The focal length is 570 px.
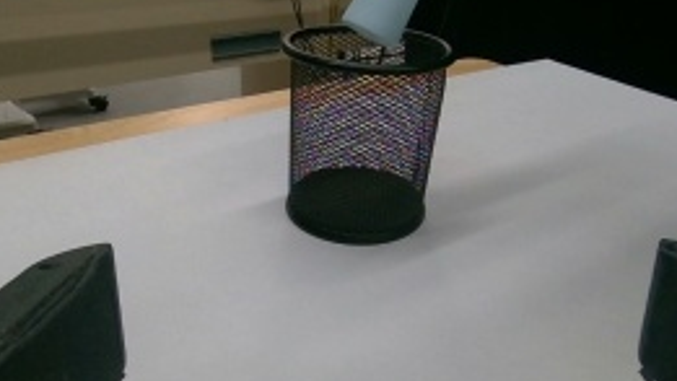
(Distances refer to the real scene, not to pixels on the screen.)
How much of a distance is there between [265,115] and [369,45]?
165 mm

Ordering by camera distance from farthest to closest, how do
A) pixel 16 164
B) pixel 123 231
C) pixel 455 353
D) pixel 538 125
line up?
1. pixel 538 125
2. pixel 16 164
3. pixel 123 231
4. pixel 455 353

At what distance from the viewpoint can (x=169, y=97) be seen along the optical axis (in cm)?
218.7

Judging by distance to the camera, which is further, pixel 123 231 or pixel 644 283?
pixel 123 231

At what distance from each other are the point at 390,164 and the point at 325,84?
0.05 meters

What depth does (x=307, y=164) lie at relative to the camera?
0.31m

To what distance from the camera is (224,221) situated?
1.063 ft

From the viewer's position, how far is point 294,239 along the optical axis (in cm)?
31.1

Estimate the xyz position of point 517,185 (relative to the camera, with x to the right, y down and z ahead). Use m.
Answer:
(0.120, -0.003, 0.383)

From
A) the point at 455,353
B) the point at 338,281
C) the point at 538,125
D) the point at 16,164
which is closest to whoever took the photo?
the point at 455,353

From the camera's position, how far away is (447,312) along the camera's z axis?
262 mm

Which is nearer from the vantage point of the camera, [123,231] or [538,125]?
[123,231]

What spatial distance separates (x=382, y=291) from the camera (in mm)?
274

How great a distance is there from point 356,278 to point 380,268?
1.6cm

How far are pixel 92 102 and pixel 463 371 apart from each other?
83.96 inches

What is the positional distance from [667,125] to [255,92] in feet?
5.63

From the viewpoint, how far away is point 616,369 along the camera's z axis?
234 mm

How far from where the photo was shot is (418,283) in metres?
0.28

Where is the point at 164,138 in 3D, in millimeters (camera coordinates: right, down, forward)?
(-131, -39, 423)

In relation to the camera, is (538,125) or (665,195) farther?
(538,125)

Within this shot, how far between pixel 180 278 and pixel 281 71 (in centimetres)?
157.1

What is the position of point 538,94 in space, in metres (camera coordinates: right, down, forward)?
(0.191, -0.091, 0.552)

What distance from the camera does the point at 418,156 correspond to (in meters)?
0.30
